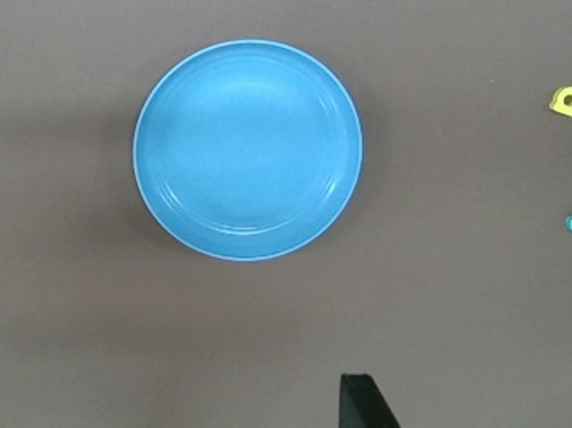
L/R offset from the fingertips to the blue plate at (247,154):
5.4 centimetres to the right.
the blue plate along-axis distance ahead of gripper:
39.5 centimetres.
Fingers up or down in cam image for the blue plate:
Up.
